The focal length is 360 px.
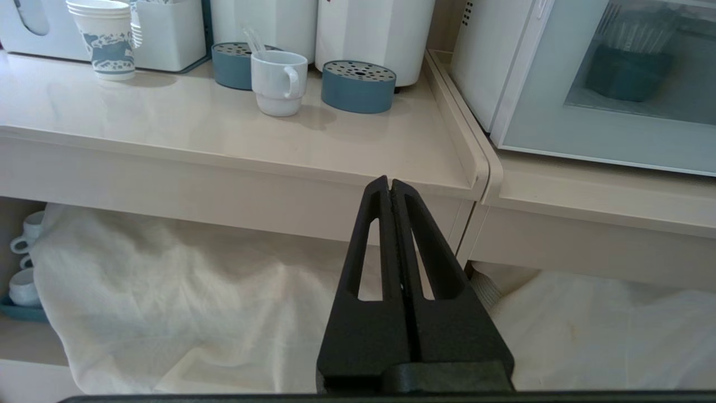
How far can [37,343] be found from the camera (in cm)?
70.2

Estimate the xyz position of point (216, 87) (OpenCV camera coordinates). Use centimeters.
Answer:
(-22.6, -18.4, 57.7)

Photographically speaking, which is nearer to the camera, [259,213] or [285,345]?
[259,213]

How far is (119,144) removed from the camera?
398 millimetres

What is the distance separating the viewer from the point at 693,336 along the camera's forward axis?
65.0 centimetres

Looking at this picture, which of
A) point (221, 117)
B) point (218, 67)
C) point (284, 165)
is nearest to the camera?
point (284, 165)

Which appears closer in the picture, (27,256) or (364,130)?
(364,130)

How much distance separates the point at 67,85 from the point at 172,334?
18.31 inches

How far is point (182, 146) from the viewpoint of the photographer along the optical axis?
0.41 m

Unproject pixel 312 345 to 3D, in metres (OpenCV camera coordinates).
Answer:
(-0.087, 0.263, 0.679)

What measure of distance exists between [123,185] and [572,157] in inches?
22.54

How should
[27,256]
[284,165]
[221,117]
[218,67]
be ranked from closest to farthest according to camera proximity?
[284,165], [221,117], [218,67], [27,256]

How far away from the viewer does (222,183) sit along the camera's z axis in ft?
1.38

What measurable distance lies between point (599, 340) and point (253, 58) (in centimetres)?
75.5

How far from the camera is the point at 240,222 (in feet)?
1.49

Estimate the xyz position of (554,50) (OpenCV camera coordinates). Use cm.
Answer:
(22.3, -17.5, 41.5)

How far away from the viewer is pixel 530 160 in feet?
1.63

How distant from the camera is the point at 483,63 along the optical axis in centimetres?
57.7

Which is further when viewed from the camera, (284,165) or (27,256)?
(27,256)

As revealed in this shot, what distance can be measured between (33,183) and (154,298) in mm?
313

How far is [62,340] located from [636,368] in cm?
106.5

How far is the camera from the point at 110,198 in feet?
1.47

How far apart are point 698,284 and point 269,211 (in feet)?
1.84
